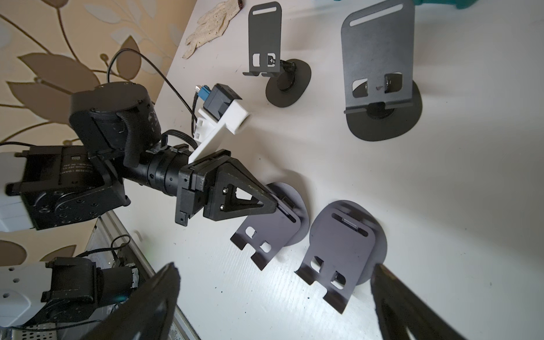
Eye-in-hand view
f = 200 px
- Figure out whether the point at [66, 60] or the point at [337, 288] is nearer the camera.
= point at [337, 288]
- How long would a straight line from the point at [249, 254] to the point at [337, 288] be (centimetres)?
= 13.5
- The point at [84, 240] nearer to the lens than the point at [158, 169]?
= No.
